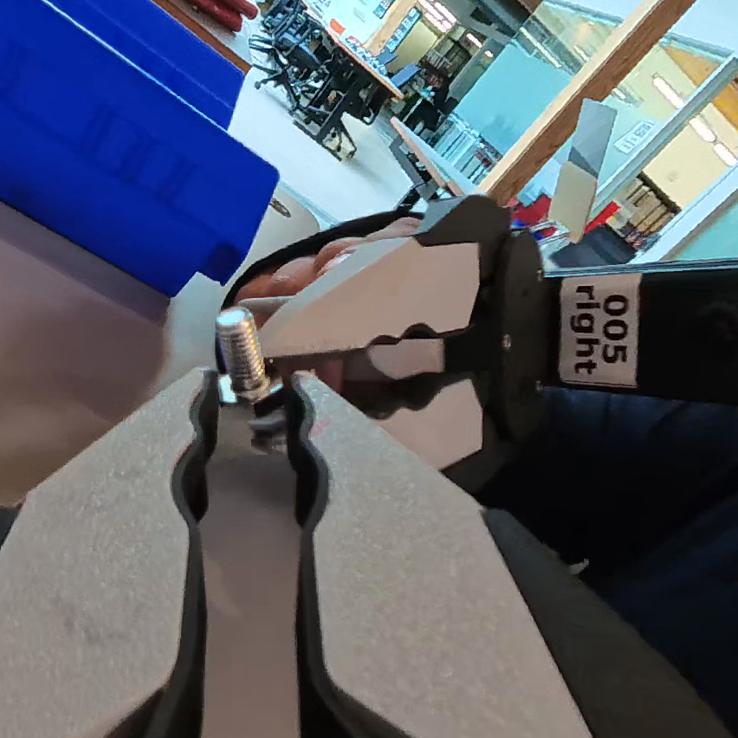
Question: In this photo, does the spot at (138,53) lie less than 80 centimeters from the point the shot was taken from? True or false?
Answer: True

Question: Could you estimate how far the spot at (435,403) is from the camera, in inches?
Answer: It's roughly 8.1 inches from the lens.

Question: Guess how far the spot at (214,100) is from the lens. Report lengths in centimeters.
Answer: It's about 54.3 centimeters away.

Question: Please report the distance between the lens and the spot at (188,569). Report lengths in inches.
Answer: That's 3.2 inches.

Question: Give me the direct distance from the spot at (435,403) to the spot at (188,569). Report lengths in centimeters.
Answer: Approximately 13.0 centimeters.

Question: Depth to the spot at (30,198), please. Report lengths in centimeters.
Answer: 36.3 centimeters.

